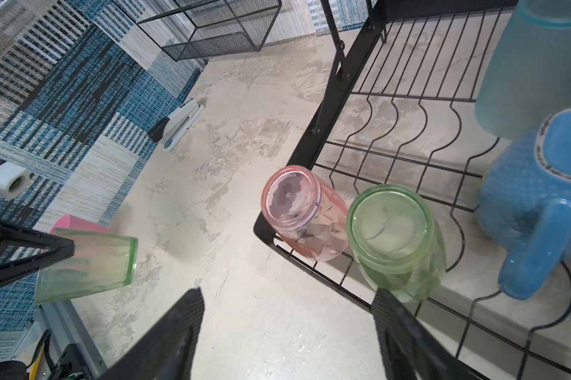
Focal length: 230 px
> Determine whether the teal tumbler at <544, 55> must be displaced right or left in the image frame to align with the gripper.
left
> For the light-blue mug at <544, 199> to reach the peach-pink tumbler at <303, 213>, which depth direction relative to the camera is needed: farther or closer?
farther
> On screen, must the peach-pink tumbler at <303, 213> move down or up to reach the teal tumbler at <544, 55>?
up
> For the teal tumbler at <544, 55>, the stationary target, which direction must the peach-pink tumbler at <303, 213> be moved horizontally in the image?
right
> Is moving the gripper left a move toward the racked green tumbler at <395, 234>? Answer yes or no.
No.
